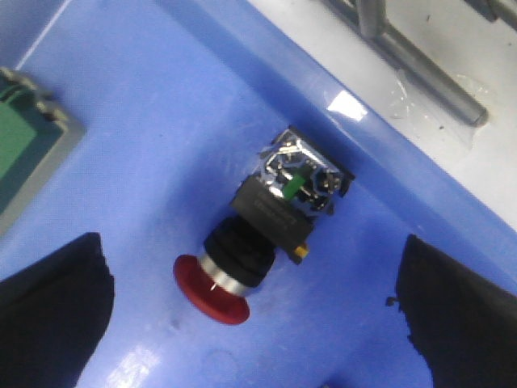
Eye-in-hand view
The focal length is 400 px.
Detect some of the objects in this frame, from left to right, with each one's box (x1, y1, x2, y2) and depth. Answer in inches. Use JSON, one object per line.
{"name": "red emergency stop button", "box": [174, 255, 250, 325], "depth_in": 6.0}
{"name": "gray metal rod", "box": [326, 0, 488, 127], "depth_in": 6.5}

